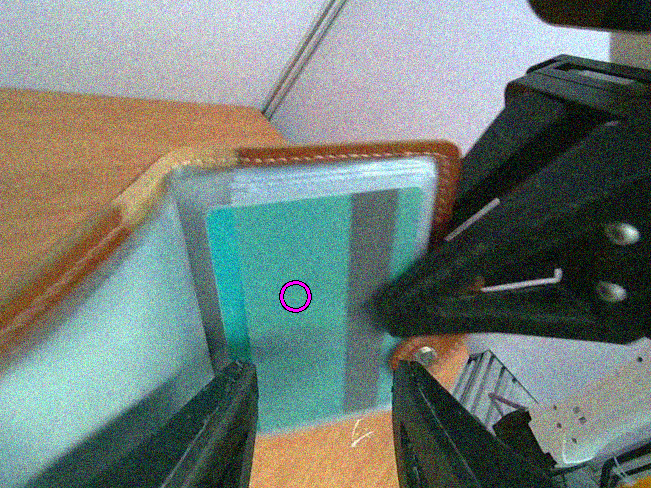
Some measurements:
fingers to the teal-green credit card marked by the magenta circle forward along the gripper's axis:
0.014 m.
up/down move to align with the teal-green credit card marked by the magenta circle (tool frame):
Up: 0.015 m.
